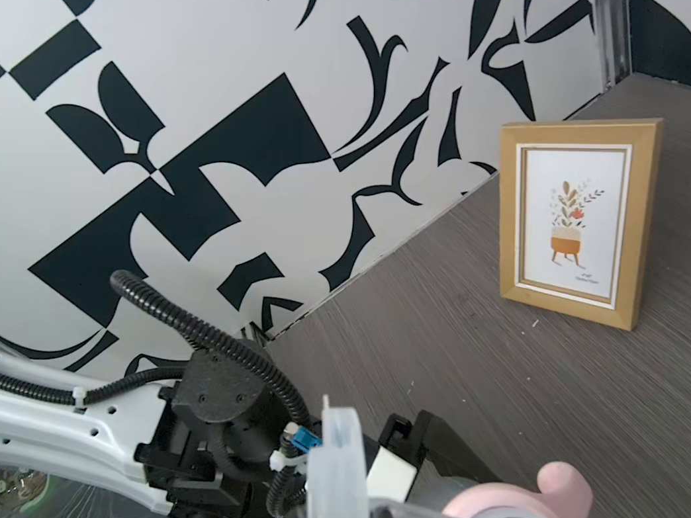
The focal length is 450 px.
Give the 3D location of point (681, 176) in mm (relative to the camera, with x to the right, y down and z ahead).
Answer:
(410, -93, 547)

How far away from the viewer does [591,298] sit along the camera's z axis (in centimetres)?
47.5

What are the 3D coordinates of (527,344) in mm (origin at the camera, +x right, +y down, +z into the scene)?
(208, 92, 507)

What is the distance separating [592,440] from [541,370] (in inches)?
3.28

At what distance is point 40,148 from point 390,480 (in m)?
0.55

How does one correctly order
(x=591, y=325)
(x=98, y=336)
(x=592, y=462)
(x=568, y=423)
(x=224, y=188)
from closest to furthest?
(x=592, y=462)
(x=568, y=423)
(x=591, y=325)
(x=224, y=188)
(x=98, y=336)

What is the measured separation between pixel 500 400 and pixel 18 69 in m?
0.63

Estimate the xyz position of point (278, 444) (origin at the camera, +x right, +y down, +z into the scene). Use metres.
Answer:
(-0.041, 0.107, 0.271)

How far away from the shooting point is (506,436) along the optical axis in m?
0.45

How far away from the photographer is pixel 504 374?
49.8 centimetres

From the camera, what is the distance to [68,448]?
0.34 m

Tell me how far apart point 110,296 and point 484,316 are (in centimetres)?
53.7

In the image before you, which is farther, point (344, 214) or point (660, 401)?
point (344, 214)

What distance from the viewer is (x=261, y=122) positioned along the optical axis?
24.16 inches

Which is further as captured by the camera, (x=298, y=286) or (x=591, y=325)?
(x=298, y=286)

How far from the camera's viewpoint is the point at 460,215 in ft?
2.28

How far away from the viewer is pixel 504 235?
0.52m

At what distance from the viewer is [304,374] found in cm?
64.6

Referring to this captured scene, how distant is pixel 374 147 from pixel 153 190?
0.32 meters

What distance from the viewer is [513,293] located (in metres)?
0.54

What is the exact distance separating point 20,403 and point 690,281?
626 mm

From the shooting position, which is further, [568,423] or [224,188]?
[224,188]

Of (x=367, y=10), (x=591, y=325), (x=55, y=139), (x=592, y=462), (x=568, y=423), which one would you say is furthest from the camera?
(x=367, y=10)
